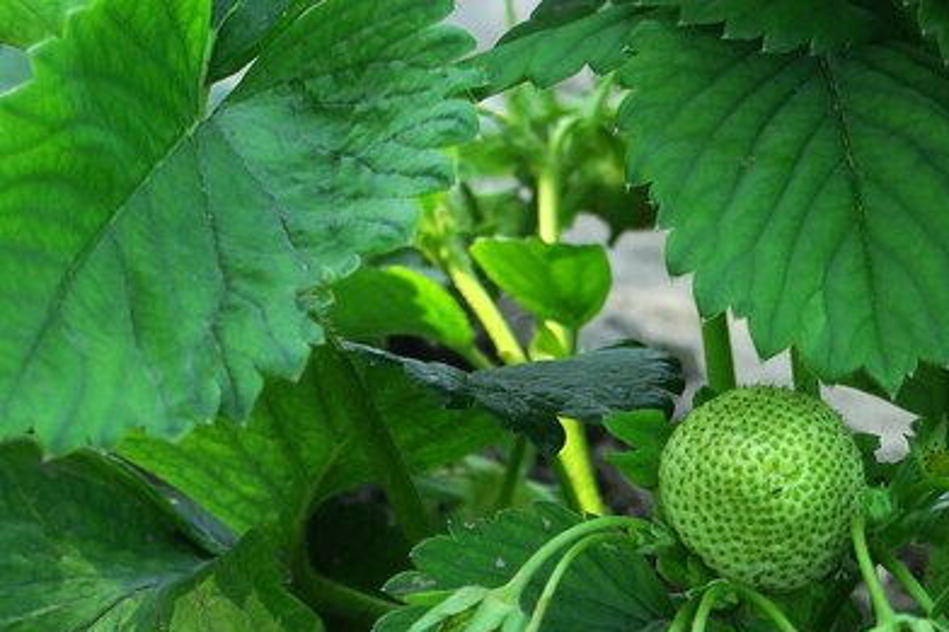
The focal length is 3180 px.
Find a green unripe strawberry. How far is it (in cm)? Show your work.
Position in the image: (763, 485)
Opposite edges: (686, 420), (841, 555)
Apparent size = √((841 - 686)² + (555 - 420)²) = 206 px
True size ≈ 2.8 cm
Distance = focal length × true size / apparent size = 3180 × 2.8 / 206 = 43.2 cm
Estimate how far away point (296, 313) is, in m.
0.451
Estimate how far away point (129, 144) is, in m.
0.461
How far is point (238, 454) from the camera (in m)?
0.563
